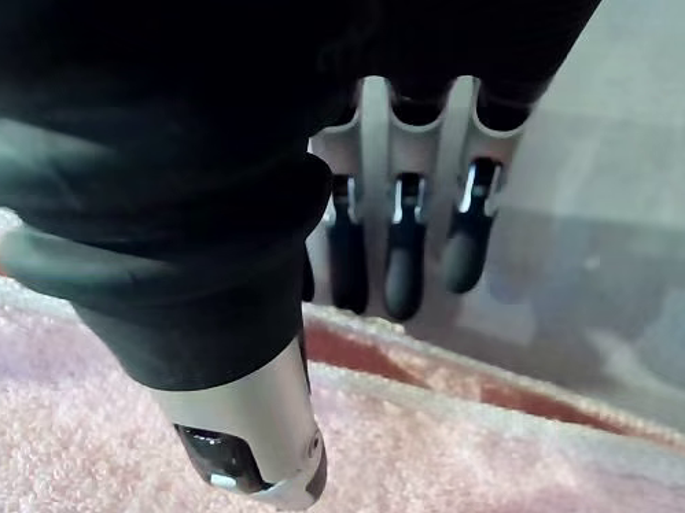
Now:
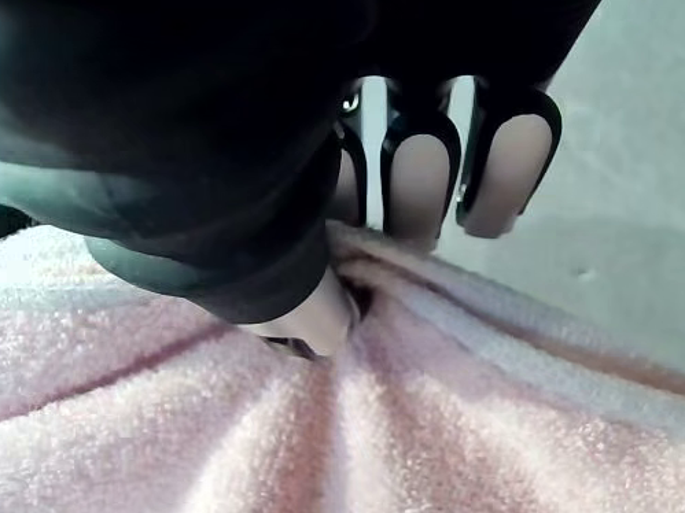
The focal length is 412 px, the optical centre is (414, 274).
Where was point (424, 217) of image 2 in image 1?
moved
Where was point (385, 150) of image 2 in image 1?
moved
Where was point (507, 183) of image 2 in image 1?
moved
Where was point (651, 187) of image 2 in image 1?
out of view
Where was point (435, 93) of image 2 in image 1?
on the gripper
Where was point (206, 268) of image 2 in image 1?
on the gripper
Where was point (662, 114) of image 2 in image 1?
out of view
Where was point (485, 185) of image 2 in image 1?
moved
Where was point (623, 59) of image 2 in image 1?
out of view
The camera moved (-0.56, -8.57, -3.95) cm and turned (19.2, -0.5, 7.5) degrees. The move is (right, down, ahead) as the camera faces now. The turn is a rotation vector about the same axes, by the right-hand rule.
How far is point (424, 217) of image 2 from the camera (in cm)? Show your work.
In image 1: it moved, so can't triangulate
Depth ≈ 10.2 cm
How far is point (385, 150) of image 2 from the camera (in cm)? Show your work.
In image 1: it moved, so can't triangulate
Depth ≈ 8.7 cm
